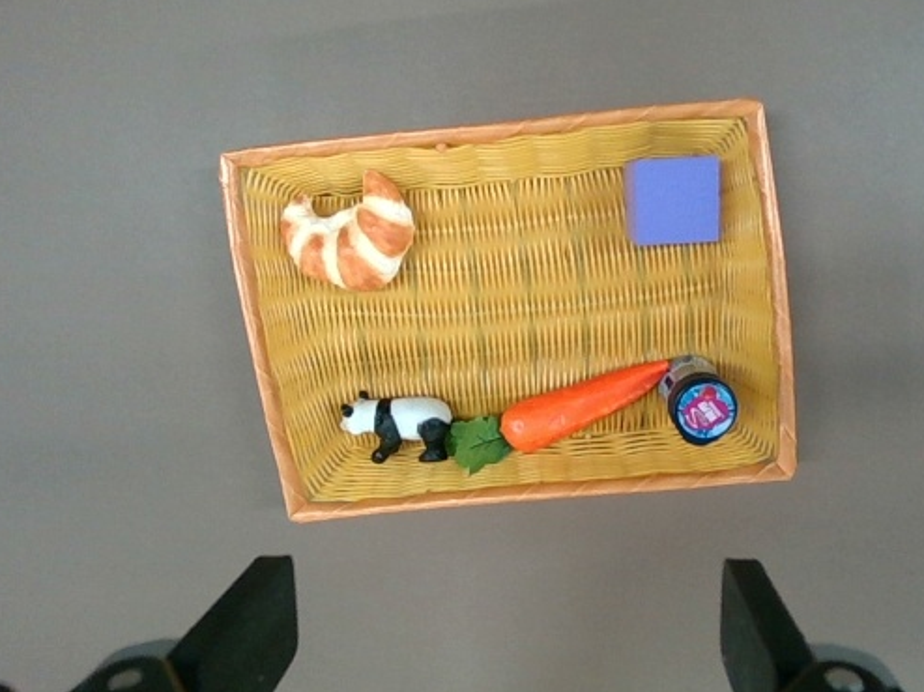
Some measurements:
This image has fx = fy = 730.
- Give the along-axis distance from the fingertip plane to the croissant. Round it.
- roughly 0.38m
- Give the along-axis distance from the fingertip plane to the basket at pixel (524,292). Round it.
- roughly 0.43m
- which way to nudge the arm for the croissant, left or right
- left
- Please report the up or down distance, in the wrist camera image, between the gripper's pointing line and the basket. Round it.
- up: 0.05m
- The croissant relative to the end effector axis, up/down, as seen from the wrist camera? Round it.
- up: 0.09m
